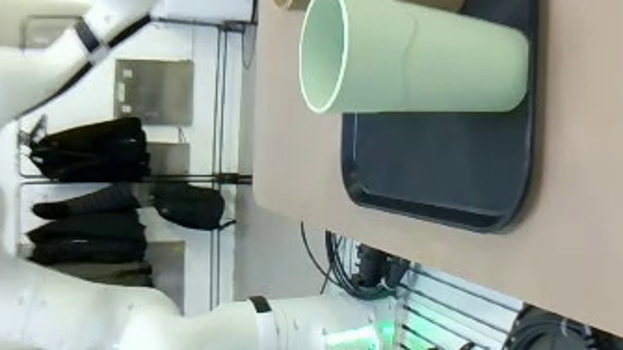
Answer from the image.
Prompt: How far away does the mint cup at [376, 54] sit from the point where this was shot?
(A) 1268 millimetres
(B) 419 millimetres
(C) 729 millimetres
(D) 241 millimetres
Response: (B) 419 millimetres

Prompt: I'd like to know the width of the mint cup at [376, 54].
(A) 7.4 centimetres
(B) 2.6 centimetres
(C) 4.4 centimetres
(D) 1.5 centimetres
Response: (A) 7.4 centimetres

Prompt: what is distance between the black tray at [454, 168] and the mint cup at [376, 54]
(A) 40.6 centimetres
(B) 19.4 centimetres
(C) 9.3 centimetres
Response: (B) 19.4 centimetres

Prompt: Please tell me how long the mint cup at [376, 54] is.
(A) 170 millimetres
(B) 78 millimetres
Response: (A) 170 millimetres

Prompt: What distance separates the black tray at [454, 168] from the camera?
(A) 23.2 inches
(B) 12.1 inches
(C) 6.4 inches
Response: (A) 23.2 inches

